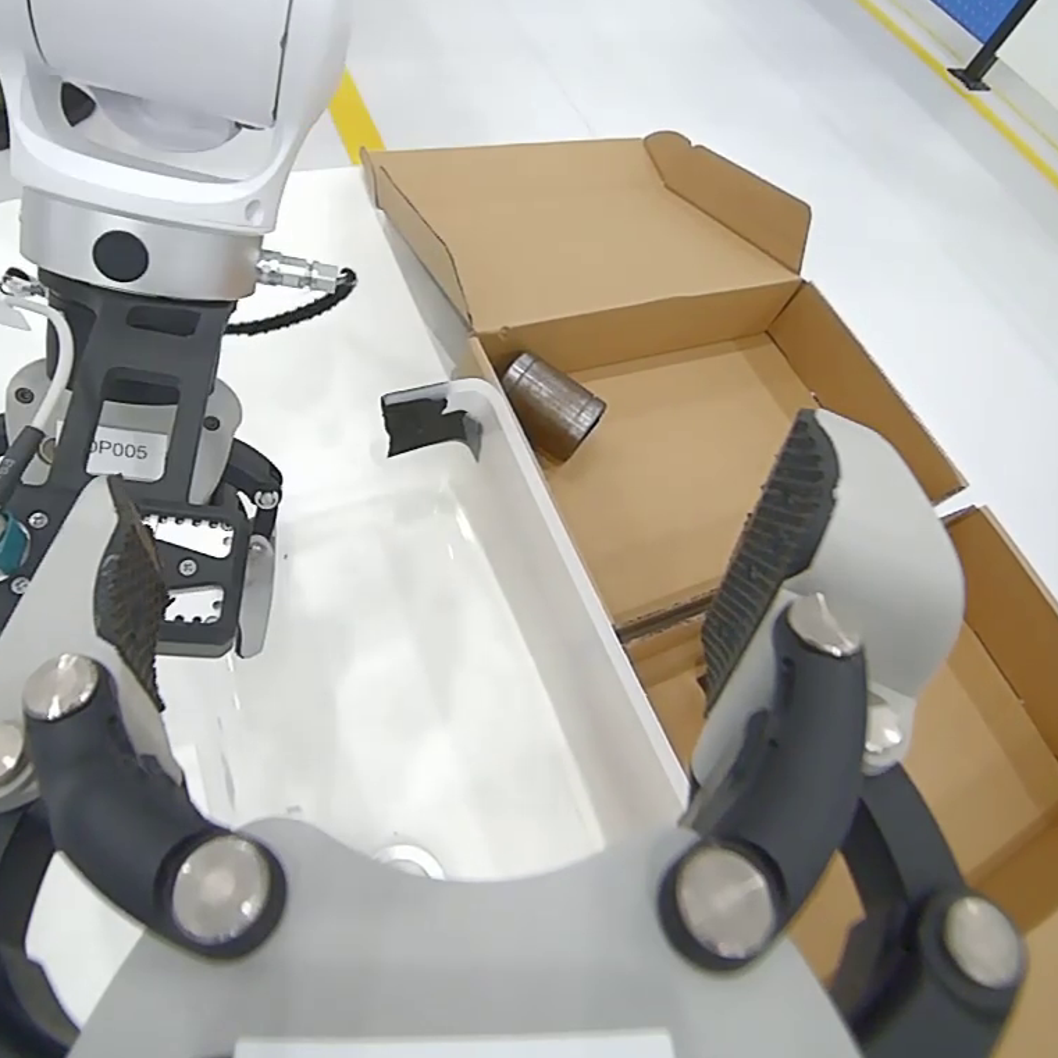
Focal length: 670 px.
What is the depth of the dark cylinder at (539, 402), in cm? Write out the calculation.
Physical size ≈ 7.4 cm
Opposite edges: (501, 374), (587, 438)
Size in pixels = √((587 - 501)² + (438 - 374)²) = 107 px
Depth = focal length × physical size / size in pixels = 670 × 7.4 / 107 = 46.3 cm
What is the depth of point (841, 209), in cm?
185.9
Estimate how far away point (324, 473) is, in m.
0.45
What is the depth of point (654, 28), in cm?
219.3
